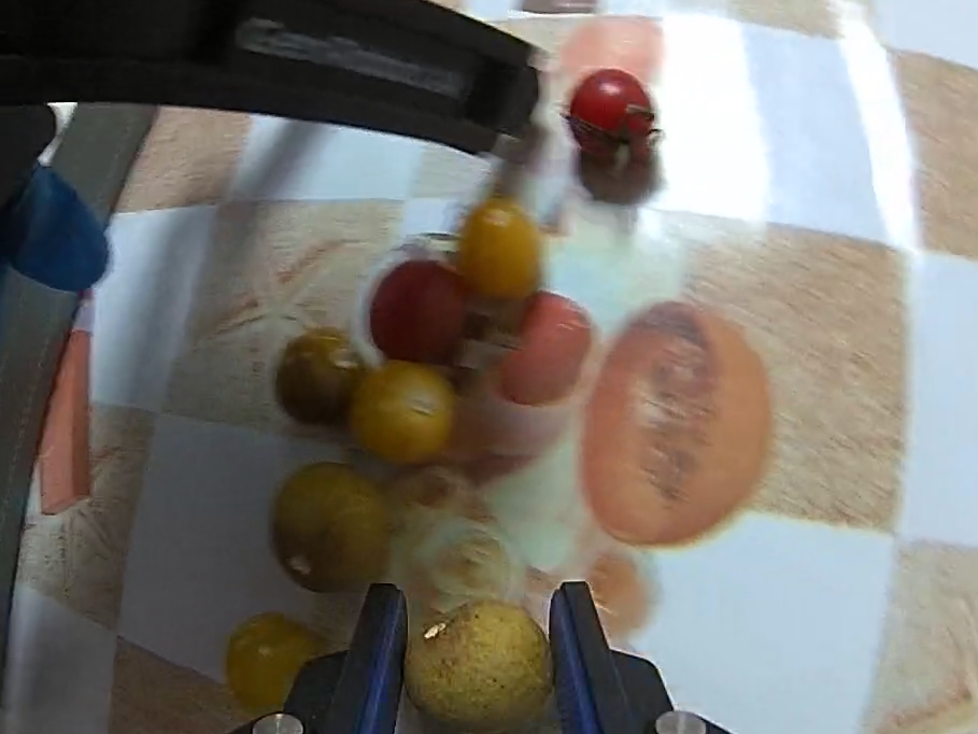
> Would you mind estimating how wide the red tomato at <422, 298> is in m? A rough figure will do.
About 0.02m.
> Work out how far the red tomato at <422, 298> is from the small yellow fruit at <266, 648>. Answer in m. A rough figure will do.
About 0.08m.
